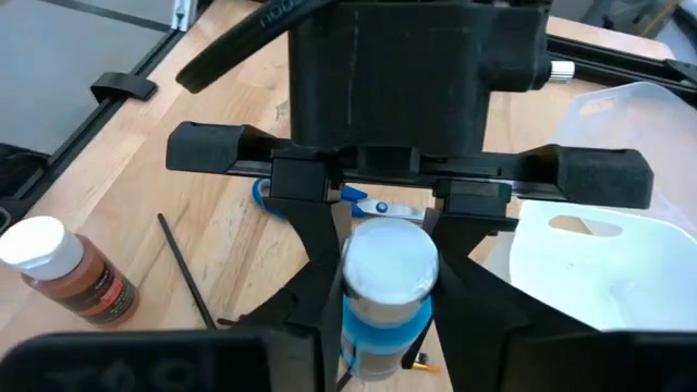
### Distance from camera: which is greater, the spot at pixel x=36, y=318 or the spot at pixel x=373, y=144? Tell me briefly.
The spot at pixel x=36, y=318, I'd say.

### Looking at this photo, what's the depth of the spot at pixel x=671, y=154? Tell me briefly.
Looks like 433 millimeters.

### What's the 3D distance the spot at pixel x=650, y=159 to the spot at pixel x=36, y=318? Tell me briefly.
approx 623 millimeters

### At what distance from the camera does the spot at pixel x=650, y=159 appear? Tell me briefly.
Close to 426 millimeters.

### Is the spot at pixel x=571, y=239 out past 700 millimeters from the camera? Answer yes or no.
No

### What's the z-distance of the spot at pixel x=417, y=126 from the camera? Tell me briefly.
Close to 84 millimeters.

